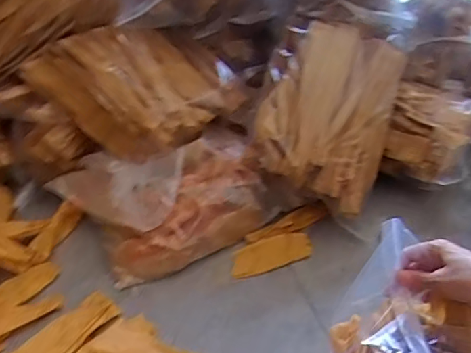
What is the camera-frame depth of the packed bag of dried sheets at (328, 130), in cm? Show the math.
Edge pixels: (381, 39), (302, 194)
Actual size across the view ~ 38.9 cm
Size in the image = sqrt((381 - 302)**2 + (194 - 39)**2) = 174 px
Focal length ~ 490 px
Distance from the camera = focal length * actual size / size in the image = 490 * 38.9 / 174 = 109.5 cm
